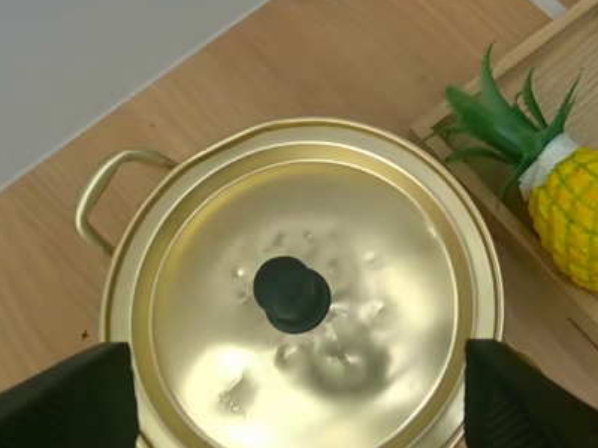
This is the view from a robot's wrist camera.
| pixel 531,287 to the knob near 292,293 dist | 0.148 metres |
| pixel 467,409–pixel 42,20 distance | 0.408 metres |
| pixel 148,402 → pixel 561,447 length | 0.205 metres |
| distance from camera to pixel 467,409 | 0.112 metres |
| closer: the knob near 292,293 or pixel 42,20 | the knob near 292,293 |
